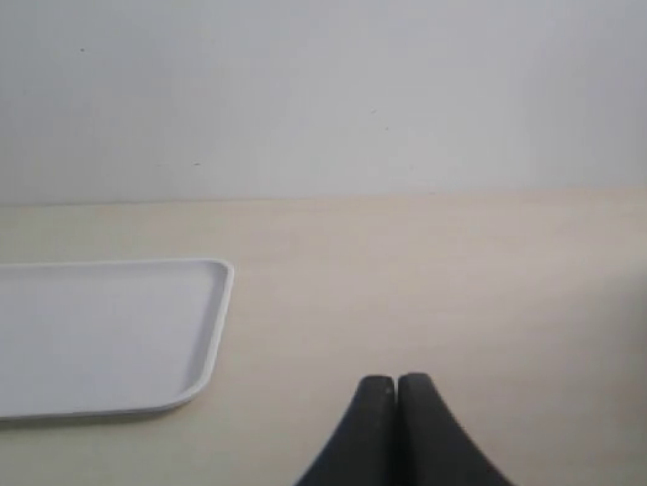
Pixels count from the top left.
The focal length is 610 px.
How much left-right adjustment before the fingers are lined up with the tray located at (94,337)? (Unit: m)
left 0.216

How far must the jaws travel forward to reach the level of the tray located at (94,337)? (Unit: m) Just the number.
0.306

